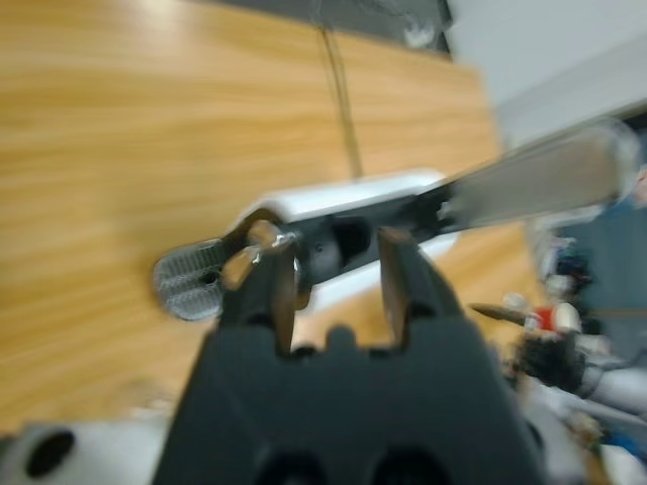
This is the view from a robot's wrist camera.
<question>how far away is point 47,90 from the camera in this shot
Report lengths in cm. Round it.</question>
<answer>It's 29 centimetres away.</answer>
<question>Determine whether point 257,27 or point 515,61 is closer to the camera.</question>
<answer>Point 257,27 is closer to the camera.</answer>
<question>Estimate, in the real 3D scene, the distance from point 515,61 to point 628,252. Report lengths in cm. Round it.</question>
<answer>It comes to 113 centimetres.</answer>
